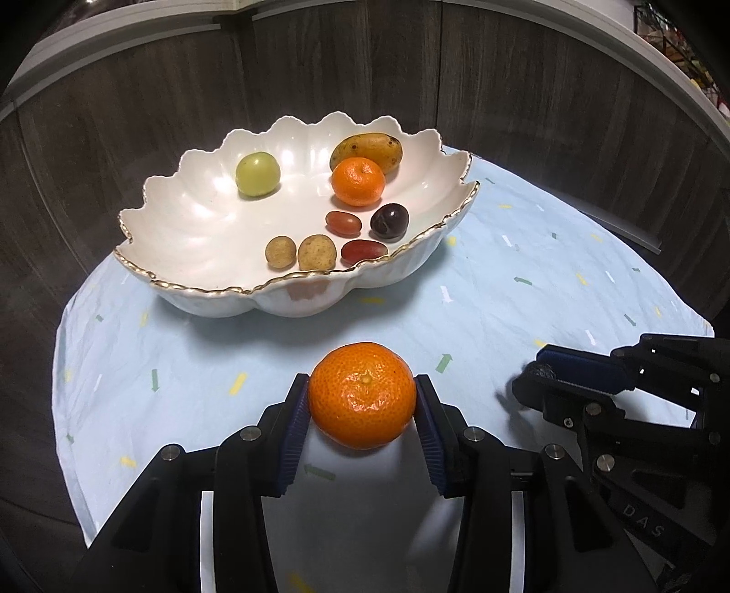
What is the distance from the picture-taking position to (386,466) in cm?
11.8

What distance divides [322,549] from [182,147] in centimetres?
52.7

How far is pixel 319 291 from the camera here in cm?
11.5

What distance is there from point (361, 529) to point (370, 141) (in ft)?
0.917

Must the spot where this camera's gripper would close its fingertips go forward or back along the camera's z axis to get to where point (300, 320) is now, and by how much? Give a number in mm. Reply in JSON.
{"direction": "forward", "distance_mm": 40}

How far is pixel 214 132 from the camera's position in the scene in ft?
1.272

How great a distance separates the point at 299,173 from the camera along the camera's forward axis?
0.915 ft

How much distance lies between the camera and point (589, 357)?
103 mm

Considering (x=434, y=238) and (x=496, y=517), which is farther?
(x=434, y=238)

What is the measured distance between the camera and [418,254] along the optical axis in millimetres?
130

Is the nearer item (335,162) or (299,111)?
(335,162)

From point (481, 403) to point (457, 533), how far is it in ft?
0.233

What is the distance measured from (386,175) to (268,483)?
271 mm

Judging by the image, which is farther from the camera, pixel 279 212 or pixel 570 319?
pixel 279 212

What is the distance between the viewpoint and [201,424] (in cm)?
12.6

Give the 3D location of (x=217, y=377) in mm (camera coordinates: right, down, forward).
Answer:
(-84, 39, 144)

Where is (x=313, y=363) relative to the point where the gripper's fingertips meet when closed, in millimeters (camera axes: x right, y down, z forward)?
(-27, -5, 23)

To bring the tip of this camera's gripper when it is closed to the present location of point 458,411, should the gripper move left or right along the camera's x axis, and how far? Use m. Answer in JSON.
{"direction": "right", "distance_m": 0.034}

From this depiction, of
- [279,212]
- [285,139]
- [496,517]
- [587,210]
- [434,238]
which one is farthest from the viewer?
[587,210]

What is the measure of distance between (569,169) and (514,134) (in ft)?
0.399

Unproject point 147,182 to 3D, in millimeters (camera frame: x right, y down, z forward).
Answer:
(-195, -116, 179)

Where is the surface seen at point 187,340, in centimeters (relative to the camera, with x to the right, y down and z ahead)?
(-11.5, 2.0, 15.9)

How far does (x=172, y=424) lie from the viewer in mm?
123

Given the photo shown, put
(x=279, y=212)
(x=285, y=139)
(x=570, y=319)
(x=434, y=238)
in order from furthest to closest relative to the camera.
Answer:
(x=285, y=139)
(x=279, y=212)
(x=570, y=319)
(x=434, y=238)

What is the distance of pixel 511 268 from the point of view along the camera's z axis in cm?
19.8

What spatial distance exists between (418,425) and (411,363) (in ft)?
0.178

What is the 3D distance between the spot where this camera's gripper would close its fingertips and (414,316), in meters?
0.062
